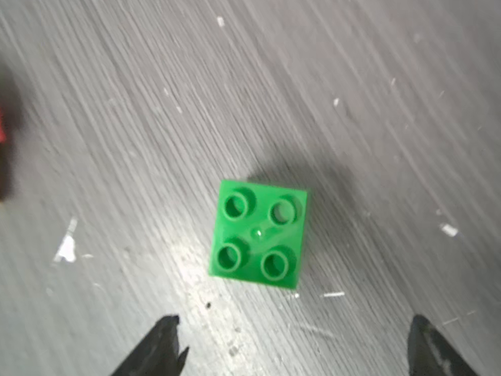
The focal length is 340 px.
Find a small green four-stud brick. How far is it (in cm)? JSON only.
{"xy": [258, 234], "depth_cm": 11.7}
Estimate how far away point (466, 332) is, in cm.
14.3
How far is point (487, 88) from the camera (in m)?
0.15
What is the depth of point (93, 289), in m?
0.16
